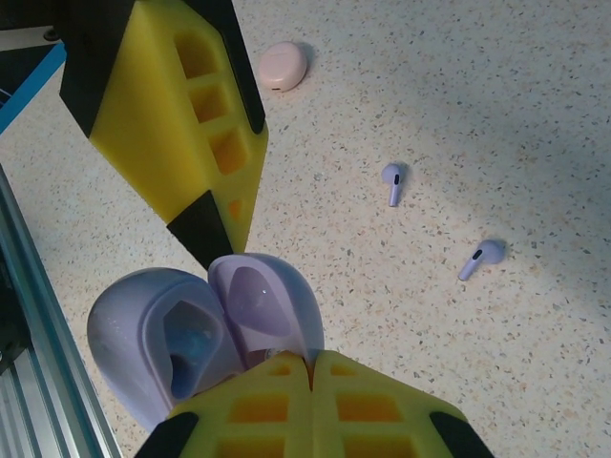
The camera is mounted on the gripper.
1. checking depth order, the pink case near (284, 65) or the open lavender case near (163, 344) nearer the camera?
the open lavender case
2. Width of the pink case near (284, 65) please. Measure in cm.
roughly 4.8 cm
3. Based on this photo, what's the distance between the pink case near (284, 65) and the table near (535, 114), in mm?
roughly 212 mm
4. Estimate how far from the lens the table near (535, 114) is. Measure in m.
roughly 0.263 m
